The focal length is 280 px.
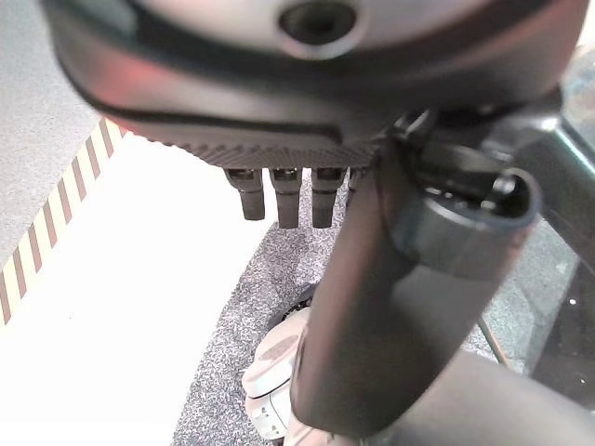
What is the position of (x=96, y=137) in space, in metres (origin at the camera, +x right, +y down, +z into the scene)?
(-0.489, -0.220, 0.638)

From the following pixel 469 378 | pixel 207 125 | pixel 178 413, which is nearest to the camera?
pixel 207 125

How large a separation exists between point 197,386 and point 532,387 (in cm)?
57.4

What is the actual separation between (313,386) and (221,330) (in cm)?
52.7

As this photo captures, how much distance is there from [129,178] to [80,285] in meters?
0.241

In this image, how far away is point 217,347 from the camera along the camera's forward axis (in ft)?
1.797

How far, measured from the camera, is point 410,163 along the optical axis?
0.054m

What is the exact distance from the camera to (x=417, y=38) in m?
0.041

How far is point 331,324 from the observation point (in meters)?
0.068

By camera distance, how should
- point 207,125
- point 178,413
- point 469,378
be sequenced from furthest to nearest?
point 178,413
point 469,378
point 207,125

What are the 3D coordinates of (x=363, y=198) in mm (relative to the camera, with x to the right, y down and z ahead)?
(11, -8, 60)

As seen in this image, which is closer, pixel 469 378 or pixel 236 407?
pixel 469 378

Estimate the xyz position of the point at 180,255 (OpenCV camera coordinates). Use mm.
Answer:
(-271, 43, 584)

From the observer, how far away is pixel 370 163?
66 millimetres

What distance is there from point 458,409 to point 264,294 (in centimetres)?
50.5

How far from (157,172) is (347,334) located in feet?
2.222

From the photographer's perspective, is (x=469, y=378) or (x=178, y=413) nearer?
(x=469, y=378)

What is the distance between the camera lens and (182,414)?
520 millimetres

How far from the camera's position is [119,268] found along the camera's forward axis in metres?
0.575

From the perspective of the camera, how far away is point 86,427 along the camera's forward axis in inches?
20.14

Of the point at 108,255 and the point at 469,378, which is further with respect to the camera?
the point at 108,255

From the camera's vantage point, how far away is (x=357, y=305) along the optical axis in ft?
0.198

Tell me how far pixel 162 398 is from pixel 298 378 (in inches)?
22.87
